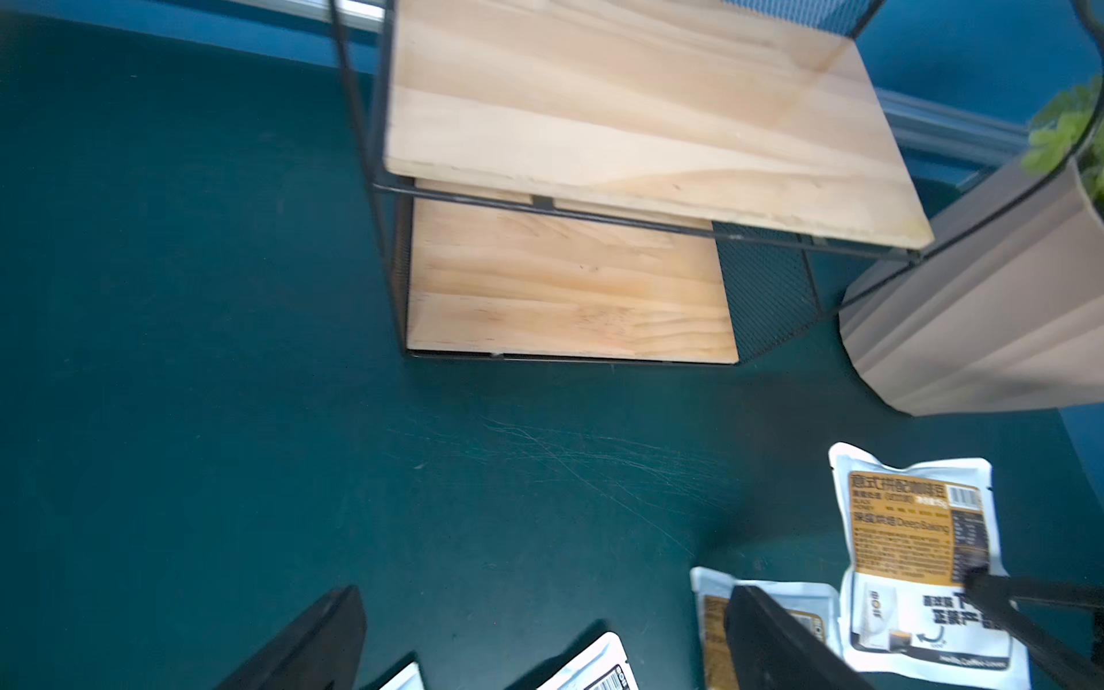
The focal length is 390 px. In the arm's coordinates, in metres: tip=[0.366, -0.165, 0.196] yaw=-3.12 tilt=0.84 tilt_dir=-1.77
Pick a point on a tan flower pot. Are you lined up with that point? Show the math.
Tan flower pot: at (983, 334)
Where the gripper would land if lowered straight down: (482, 531)
Error right in the image ≈ 0.339 m
Error up in the image ≈ 0.123 m
Image right, in the arm's axes = (cos(yaw), sin(yaw)) = (cos(-3.12), sin(-3.12)) = (-1.000, -0.022)
Image up, in the arm's axes = (-sin(yaw), cos(yaw)) = (0.022, -1.000)
Move = error right * image right + error up * image up = 0.339 * (-1.000, -0.022) + 0.123 * (0.022, -1.000) = (-0.336, -0.130) m
New position = tip + move = (0.366, -0.165) + (-0.336, -0.130) = (0.030, -0.295) m
Distance to move = sqrt((-0.336)^2 + (-0.130)^2) = 0.360 m
Lined up (within 0.02 m)? 0.360 >= 0.02, so no
